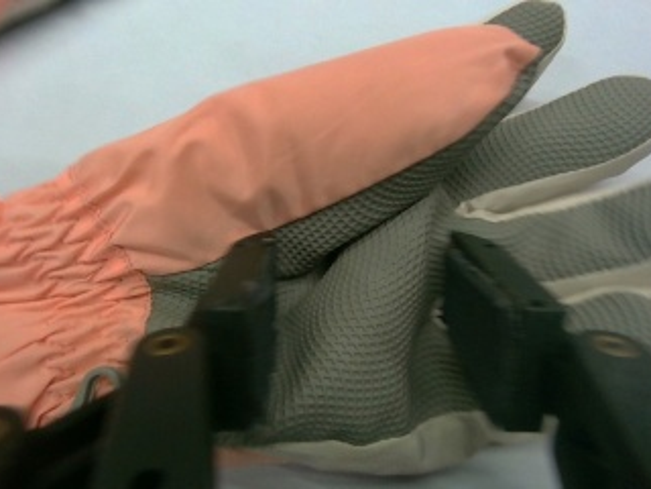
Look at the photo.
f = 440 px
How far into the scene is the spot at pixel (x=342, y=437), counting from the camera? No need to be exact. 9 centimeters
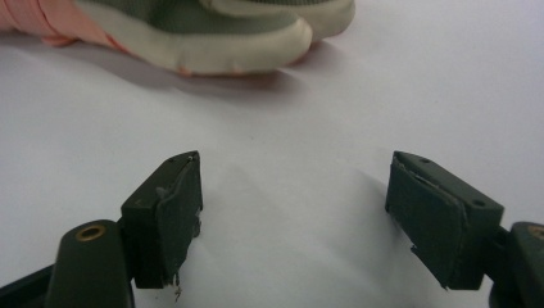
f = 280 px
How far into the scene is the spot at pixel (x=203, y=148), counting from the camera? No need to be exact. 12 centimeters
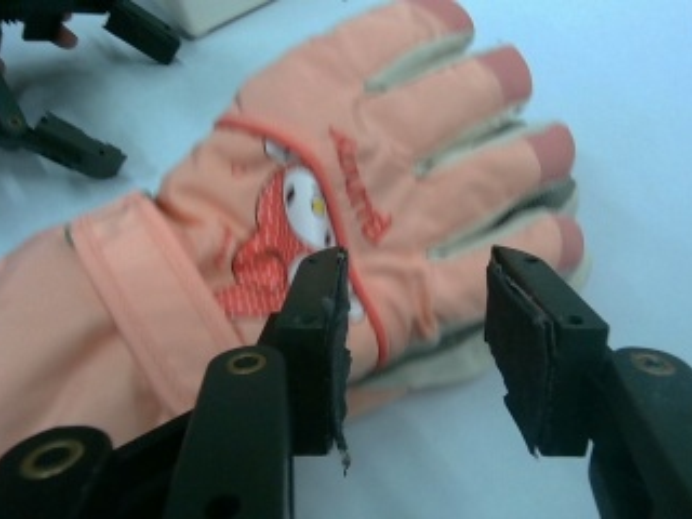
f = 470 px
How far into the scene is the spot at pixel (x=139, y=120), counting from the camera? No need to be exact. 28 centimeters
